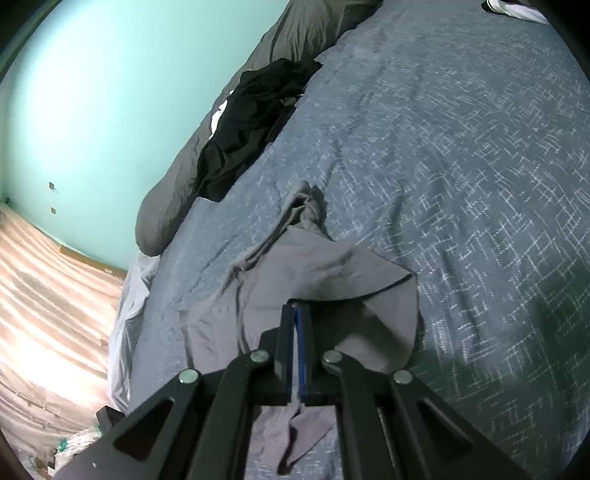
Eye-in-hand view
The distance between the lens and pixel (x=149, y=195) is 1.062 meters.
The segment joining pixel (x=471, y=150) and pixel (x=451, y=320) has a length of 0.122 meters.
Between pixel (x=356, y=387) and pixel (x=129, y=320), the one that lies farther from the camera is pixel (x=129, y=320).
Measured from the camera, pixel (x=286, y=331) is 0.100 meters away.
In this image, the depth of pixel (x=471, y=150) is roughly 0.117 meters.
